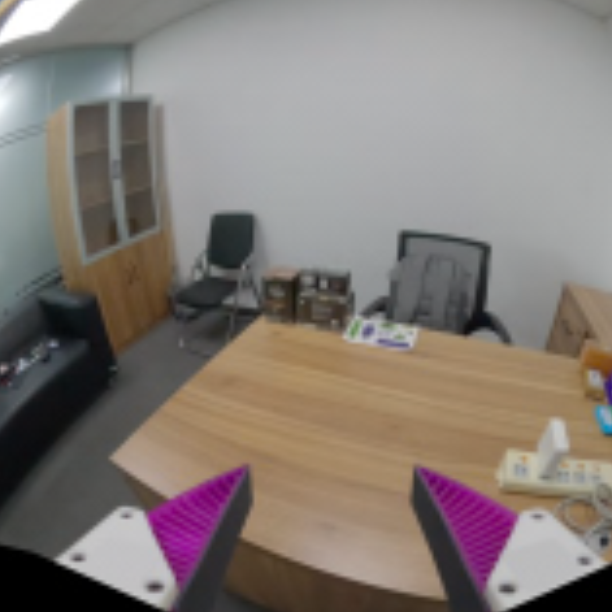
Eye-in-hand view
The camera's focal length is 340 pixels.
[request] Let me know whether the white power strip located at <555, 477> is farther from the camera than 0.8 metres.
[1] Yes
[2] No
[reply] [2] No
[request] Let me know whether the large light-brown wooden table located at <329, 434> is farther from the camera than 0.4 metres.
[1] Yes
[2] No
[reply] [1] Yes
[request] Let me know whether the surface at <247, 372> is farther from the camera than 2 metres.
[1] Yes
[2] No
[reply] [2] No
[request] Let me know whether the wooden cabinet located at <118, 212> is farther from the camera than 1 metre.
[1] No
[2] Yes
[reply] [2] Yes
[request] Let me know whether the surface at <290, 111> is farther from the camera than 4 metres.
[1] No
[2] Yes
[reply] [1] No
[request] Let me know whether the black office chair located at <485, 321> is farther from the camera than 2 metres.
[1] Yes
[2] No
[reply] [2] No
